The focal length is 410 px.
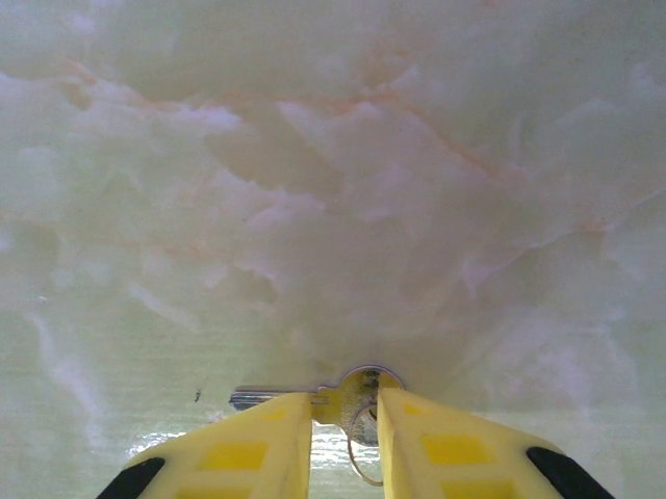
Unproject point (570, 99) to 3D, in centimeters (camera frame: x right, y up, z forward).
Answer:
(4.7, 3.0, 8.0)

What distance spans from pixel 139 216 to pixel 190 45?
0.131ft

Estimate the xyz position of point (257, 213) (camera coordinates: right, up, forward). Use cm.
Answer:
(-1.8, 0.8, 9.2)

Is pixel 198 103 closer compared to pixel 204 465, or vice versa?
pixel 204 465

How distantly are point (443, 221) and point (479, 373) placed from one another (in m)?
0.037

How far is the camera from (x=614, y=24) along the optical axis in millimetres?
76

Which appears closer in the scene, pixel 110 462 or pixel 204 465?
pixel 204 465

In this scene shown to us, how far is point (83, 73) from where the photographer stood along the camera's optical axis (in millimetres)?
89

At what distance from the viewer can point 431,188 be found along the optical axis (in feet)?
0.283

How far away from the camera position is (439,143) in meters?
0.084

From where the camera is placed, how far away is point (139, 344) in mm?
102

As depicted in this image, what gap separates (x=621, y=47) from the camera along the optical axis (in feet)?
0.252

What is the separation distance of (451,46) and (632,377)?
0.271 feet

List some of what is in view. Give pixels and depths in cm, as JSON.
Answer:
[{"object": "key", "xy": [353, 390], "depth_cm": 9.8}]

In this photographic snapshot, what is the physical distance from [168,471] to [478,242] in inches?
2.81

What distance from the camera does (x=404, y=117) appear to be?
84 millimetres

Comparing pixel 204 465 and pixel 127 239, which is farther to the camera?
pixel 127 239

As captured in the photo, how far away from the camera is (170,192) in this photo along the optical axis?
9.3 centimetres
